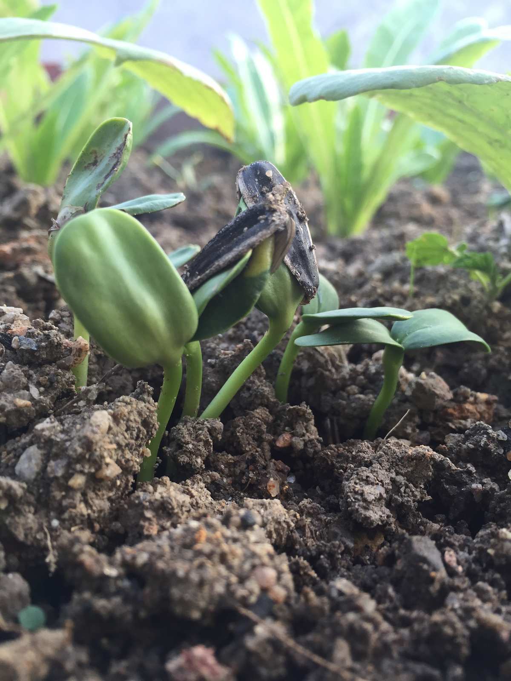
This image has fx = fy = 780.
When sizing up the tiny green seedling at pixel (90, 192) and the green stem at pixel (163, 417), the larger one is the tiny green seedling.
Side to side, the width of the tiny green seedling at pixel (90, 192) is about 20 mm.
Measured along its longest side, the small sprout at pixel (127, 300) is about 38 mm.
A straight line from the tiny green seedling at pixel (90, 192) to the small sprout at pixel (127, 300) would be 30 mm long.
